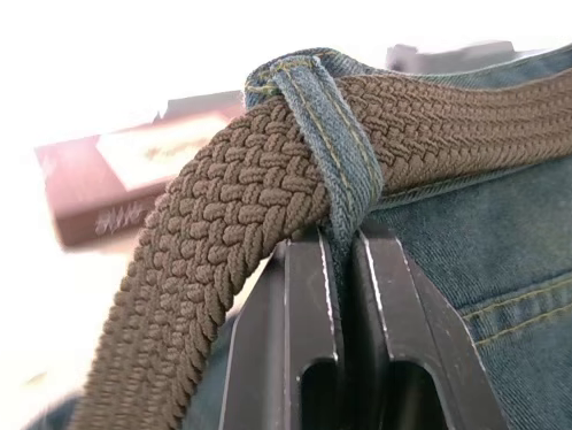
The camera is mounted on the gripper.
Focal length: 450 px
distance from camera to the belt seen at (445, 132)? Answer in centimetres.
10.1 centimetres, roughly.
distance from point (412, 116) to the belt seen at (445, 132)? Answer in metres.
Estimated: 0.008 metres.
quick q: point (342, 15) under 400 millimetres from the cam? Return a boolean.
False
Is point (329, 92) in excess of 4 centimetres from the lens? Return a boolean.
True
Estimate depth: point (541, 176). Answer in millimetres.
123 millimetres, roughly.
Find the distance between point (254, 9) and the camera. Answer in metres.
Its depth is about 0.652 metres.
